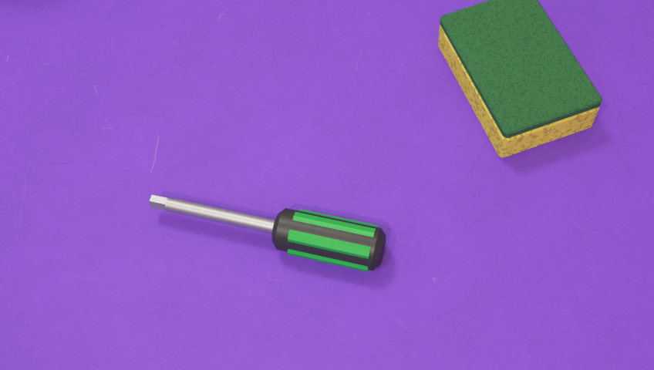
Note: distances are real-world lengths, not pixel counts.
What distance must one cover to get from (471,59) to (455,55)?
0.01m

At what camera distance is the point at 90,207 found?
1.524 ft

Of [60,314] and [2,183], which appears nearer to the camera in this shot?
[60,314]

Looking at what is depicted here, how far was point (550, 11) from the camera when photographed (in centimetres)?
51.2

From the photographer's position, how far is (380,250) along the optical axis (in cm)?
41.6

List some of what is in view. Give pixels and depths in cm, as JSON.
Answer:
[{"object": "screwdriver", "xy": [298, 232], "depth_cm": 42.1}, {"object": "sponge", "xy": [517, 74], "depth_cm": 45.6}]

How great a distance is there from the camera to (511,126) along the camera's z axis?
43.9 centimetres

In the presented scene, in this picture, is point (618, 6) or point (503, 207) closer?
point (503, 207)

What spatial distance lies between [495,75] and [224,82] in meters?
0.17

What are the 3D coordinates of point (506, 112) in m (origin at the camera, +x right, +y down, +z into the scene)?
(0.099, -0.040, 0.443)

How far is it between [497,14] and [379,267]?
0.556 ft

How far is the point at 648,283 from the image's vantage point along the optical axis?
418mm

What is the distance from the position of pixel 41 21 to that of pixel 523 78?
318 mm

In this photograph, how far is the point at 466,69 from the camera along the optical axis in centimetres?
46.5

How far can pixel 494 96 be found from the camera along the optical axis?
0.45 metres

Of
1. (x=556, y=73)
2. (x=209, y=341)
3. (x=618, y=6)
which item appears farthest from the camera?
(x=618, y=6)

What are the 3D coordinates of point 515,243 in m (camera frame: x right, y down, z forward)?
(0.102, 0.032, 0.435)

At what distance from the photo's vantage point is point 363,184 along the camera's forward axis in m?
0.46
